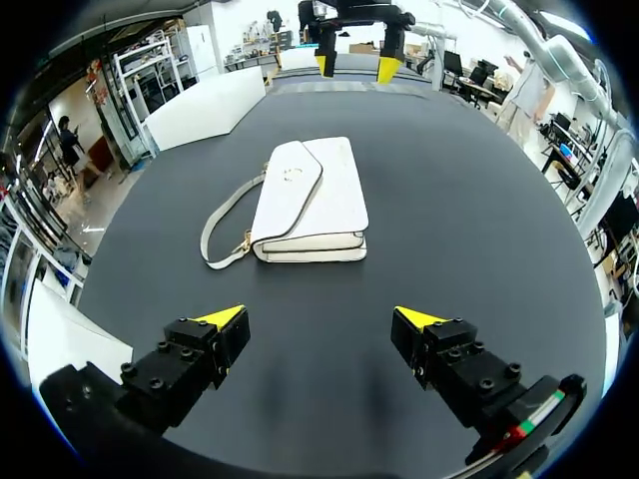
1. Judging by depth only, is the bag at 311,203 nearer to the viewer than the point at 222,372?
no
2. Judging by depth only, is the point at 257,408 nearer to the viewer than the point at 146,270?
yes
3. Judging by depth only, is the point at 297,216 nearer to the viewer than the point at 406,119?
yes
